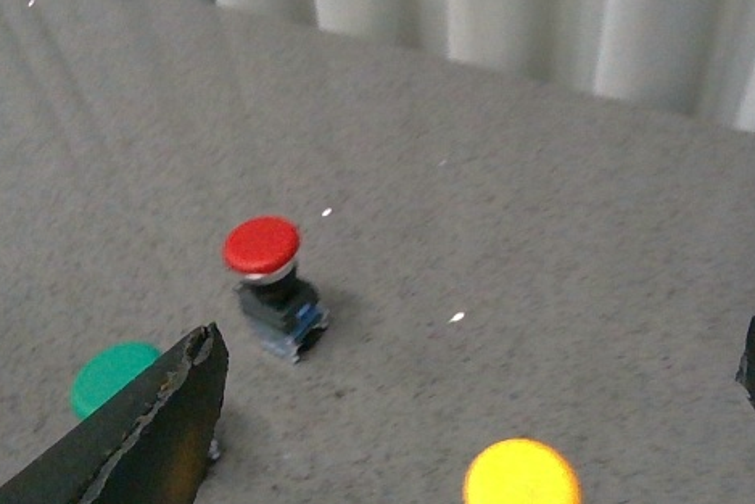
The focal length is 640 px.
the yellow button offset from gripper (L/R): right by 29 millimetres
